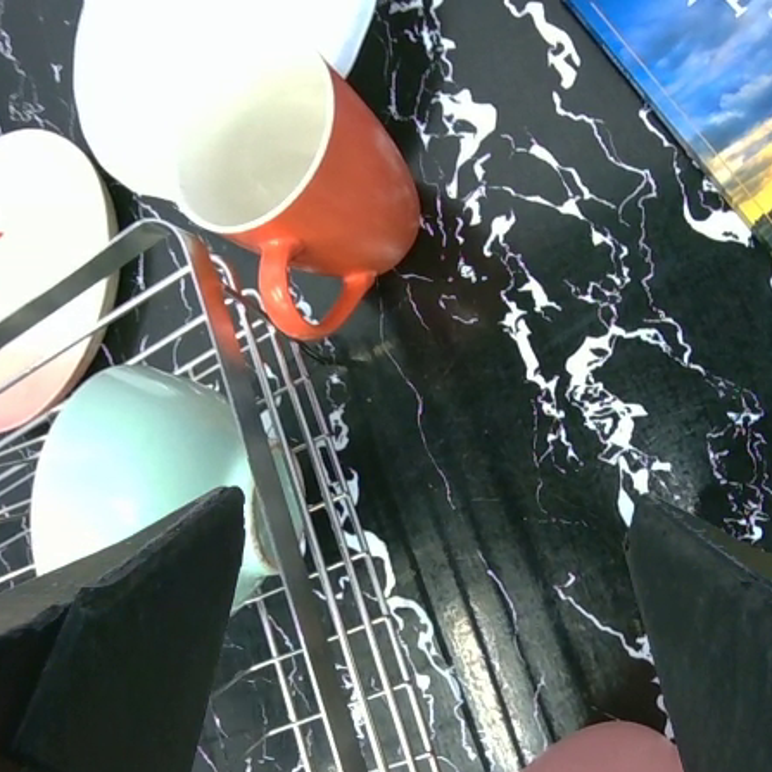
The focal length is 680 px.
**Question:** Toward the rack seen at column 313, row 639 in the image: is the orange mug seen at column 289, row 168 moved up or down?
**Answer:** down

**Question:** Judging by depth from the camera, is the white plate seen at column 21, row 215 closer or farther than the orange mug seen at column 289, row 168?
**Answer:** farther

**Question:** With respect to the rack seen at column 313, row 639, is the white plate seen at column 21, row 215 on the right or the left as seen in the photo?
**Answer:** left

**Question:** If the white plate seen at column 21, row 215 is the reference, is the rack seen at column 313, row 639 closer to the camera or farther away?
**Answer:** closer

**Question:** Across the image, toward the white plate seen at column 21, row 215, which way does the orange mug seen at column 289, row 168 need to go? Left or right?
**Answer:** left

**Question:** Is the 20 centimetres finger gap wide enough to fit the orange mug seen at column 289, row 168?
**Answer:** yes

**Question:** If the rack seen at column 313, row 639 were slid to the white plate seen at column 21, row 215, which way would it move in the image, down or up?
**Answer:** up

